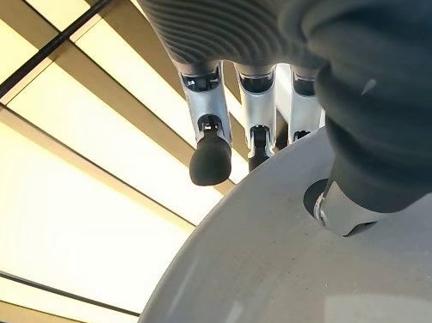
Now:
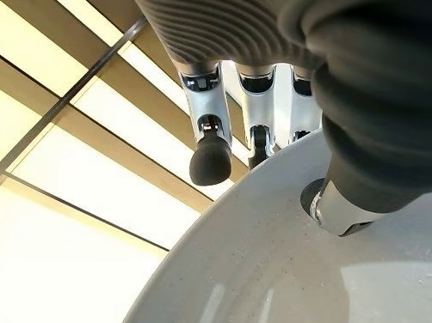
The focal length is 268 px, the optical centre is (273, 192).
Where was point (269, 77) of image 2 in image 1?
on the gripper
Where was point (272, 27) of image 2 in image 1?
on the gripper
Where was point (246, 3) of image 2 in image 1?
on the gripper
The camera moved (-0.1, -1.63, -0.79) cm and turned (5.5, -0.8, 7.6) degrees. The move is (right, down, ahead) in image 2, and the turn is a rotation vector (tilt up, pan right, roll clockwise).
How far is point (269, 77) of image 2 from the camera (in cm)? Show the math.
Match in image 1: it moves with the camera, so can't triangulate
Estimated depth ≈ 15.4 cm
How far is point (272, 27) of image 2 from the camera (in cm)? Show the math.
Match in image 1: it moves with the camera, so can't triangulate
Estimated depth ≈ 8.0 cm
